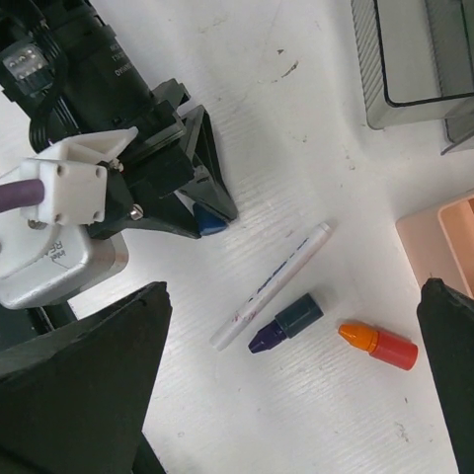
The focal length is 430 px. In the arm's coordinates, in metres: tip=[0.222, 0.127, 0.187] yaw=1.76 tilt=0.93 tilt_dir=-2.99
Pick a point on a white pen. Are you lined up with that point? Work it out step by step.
White pen: at (286, 271)
Where the gripper would land, going straight down: (285, 276)
Gap right in the picture ≈ 0.002 m
Gap up in the picture ≈ 0.004 m
Picture right, in the arm's axes = (cos(yaw), sin(yaw)) = (cos(1.76), sin(1.76)) = (-0.188, 0.982)
Picture up, in the arm's axes = (-sin(yaw), cos(yaw)) = (-0.982, -0.188)
Move = gap right * picture right + gap up * picture up = 0.002 * (-0.188, 0.982) + 0.004 * (-0.982, -0.188) = (-0.004, 0.001) m
Goal = tip + move = (0.222, 0.127) + (-0.004, 0.001) = (0.218, 0.128) m
Distance to move = sqrt((-0.004)^2 + 0.001^2) = 0.004 m
Lined up (within 0.02 m)? 0.004 < 0.02, so yes
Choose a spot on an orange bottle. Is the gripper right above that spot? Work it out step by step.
Orange bottle: at (388, 348)
Where the gripper would land, going straight down: (285, 276)
Gap right in the picture ≈ 0.075 m
Gap up in the picture ≈ -0.051 m
Picture right, in the arm's axes = (cos(yaw), sin(yaw)) = (cos(1.76), sin(1.76)) = (-0.188, 0.982)
Picture up, in the arm's axes = (-sin(yaw), cos(yaw)) = (-0.982, -0.188)
Move = gap right * picture right + gap up * picture up = 0.075 * (-0.188, 0.982) + (-0.051) * (-0.982, -0.188) = (0.036, 0.083) m
Goal = tip + move = (0.222, 0.127) + (0.036, 0.083) = (0.258, 0.210) m
Distance to move = sqrt(0.036^2 + 0.083^2) = 0.090 m
Lined up (within 0.02 m)? 0.090 >= 0.02, so no
